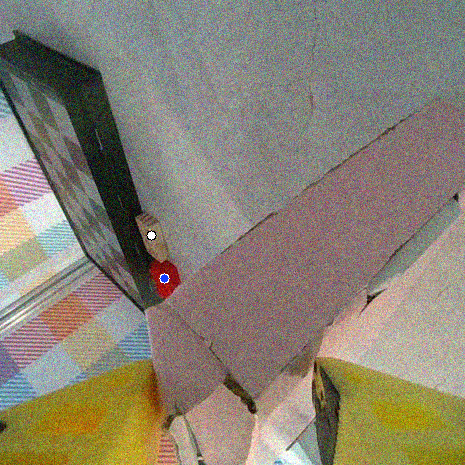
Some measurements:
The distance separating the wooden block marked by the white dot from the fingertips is 0.36 metres.
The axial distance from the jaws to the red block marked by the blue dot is 0.33 metres.
